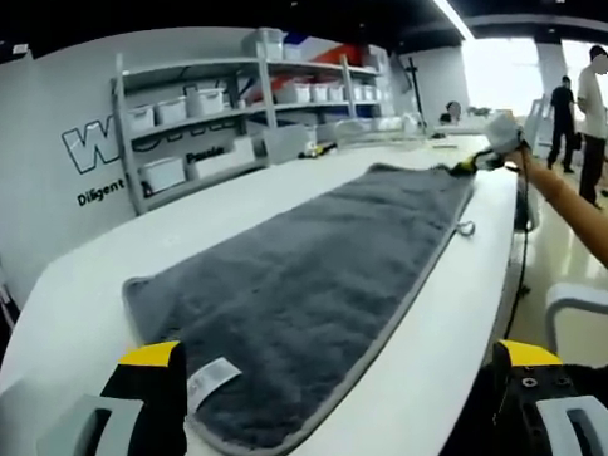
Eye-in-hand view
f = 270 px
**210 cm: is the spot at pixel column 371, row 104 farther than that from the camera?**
Yes

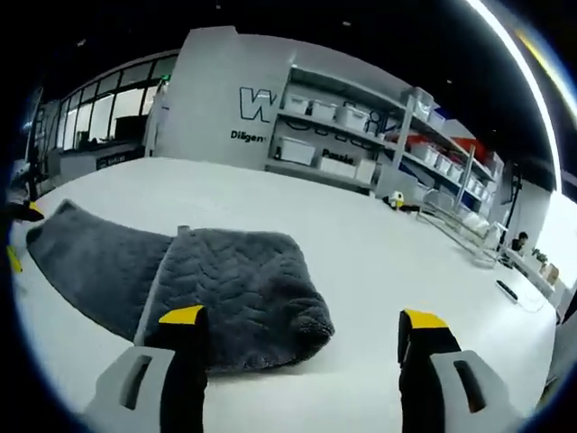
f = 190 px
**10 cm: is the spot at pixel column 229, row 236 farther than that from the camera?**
Yes

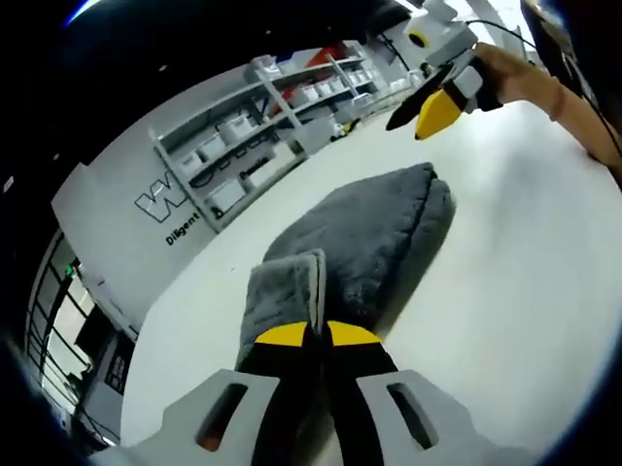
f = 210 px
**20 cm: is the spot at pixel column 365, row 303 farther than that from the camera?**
No

